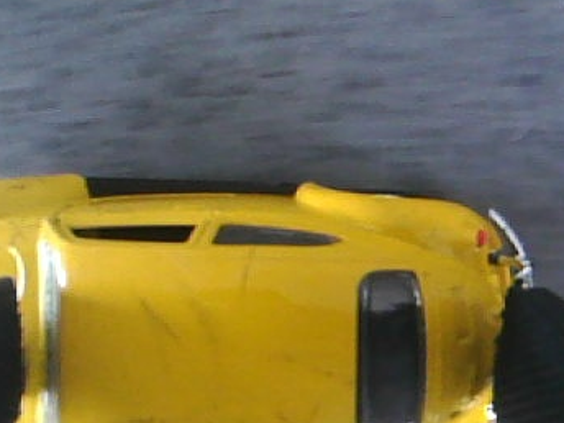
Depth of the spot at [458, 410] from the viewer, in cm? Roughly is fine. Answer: 11 cm
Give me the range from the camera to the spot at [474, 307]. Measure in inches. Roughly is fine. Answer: 4 in
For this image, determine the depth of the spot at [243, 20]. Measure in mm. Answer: 146 mm
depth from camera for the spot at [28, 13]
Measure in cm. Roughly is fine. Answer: 15 cm
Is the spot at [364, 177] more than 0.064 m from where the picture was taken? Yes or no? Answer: yes
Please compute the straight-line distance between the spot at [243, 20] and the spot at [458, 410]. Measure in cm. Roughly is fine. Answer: 8 cm
